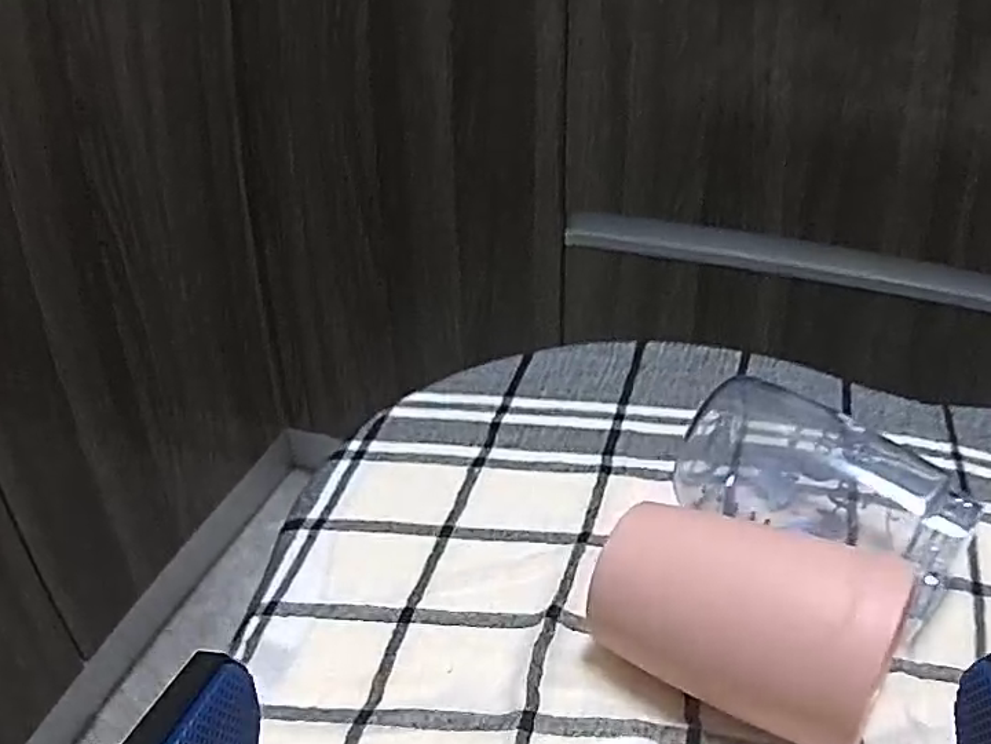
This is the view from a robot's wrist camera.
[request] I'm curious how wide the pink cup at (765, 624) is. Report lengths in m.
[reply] Around 0.063 metres across.
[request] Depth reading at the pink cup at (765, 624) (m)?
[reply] Roughly 0.261 metres from the viewpoint.
